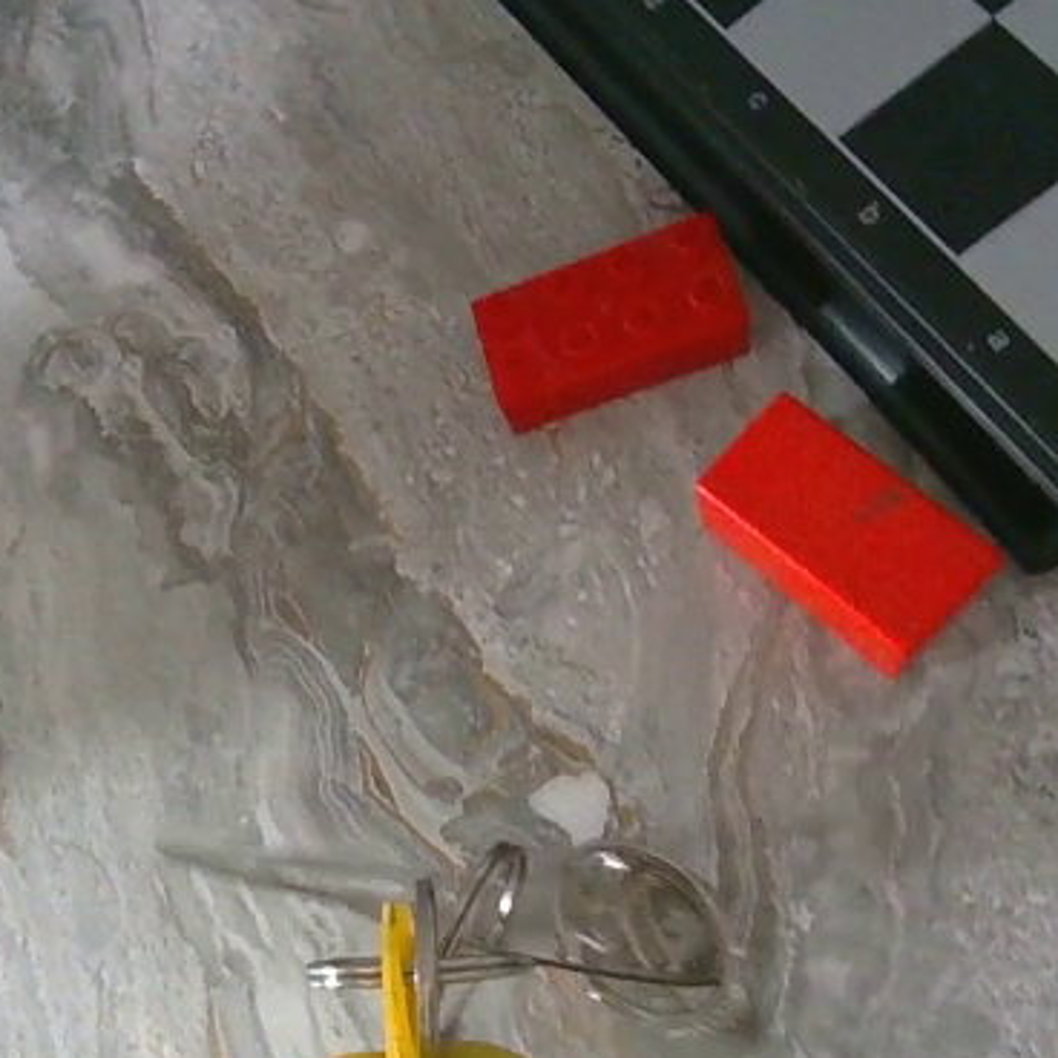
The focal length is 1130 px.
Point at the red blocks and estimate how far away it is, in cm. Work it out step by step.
Position in the image: (610, 314)
Endpoints: (487, 367), (736, 279)
Apparent span = sqrt((736 - 487)^2 + (367 - 279)^2) = 264 px
True span ≈ 6.3 cm
Depth = focal length * true span / apparent span = 1130 * 6.3 / 264 = 27.0 cm
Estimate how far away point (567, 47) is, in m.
0.31
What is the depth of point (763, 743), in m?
0.27
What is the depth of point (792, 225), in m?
0.24
